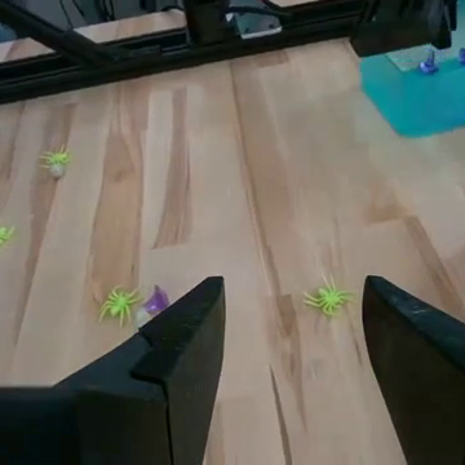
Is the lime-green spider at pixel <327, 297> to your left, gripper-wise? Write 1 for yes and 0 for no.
0
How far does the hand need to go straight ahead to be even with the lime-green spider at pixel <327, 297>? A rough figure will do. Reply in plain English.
Still 16cm.
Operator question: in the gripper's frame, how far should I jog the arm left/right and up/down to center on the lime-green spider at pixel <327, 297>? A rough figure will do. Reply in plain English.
Shift 3cm right and 9cm down.
